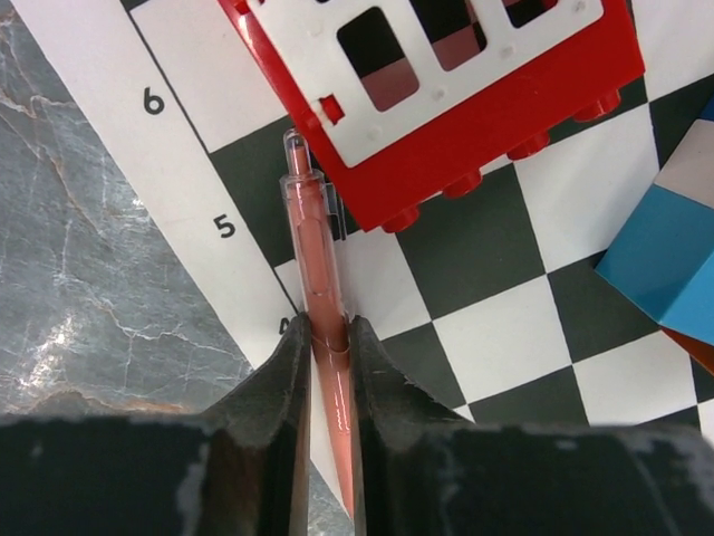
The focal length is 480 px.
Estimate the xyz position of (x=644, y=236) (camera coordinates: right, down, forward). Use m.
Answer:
(0.078, -0.009, 0.134)

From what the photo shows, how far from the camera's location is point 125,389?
0.514 ft

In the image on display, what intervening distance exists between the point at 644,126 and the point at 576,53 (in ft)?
0.171

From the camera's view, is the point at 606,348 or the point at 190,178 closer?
the point at 190,178

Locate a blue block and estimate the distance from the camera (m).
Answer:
[706, 268], 0.114 m

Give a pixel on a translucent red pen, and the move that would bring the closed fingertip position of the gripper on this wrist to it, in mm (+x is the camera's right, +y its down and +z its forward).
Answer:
(314,235), offset (-4, -28, -19)

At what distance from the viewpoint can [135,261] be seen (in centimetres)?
13.8

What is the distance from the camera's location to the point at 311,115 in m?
0.093

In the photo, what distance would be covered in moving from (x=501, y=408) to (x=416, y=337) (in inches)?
1.70

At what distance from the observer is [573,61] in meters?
0.093

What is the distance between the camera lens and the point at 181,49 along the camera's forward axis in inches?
4.55

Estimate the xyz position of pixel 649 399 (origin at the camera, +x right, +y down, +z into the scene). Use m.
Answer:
(0.102, 0.046, 0.171)

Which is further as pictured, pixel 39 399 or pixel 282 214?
pixel 39 399

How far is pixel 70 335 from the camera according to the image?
0.483ft

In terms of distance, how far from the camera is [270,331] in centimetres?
15.0

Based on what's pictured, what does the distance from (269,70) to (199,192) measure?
0.051m

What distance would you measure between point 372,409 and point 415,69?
0.205 feet

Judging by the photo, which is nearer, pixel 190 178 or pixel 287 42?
pixel 287 42

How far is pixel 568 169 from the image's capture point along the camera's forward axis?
0.440ft
